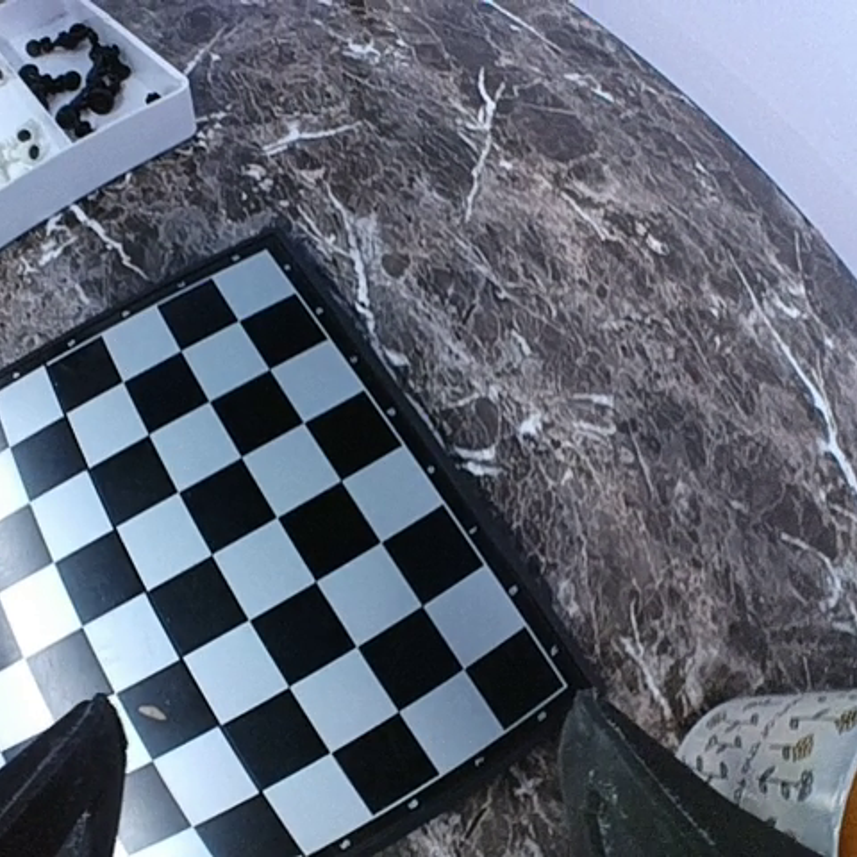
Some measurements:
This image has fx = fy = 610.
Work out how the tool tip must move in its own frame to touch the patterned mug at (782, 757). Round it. right 16 centimeters, down 8 centimeters and forward 3 centimeters
